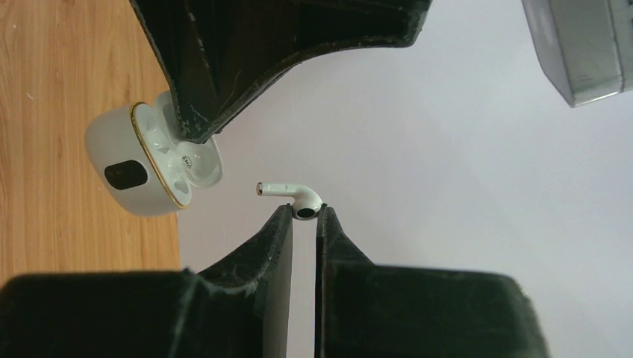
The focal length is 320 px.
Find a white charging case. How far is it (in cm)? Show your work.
Pixel: (150, 165)
Opposite edges: (116, 109), (189, 201)
Size in the image = sqrt((189 - 116)**2 + (201 - 109)**2) = 117 px
Real size ~ 5.2 cm
Depth = focal length * real size / size in the image = 320 * 5.2 / 117 = 14.2 cm
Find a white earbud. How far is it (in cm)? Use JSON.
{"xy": [306, 205], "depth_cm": 13.9}
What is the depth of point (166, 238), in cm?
54.7
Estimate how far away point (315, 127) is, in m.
0.60
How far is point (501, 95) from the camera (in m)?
0.58
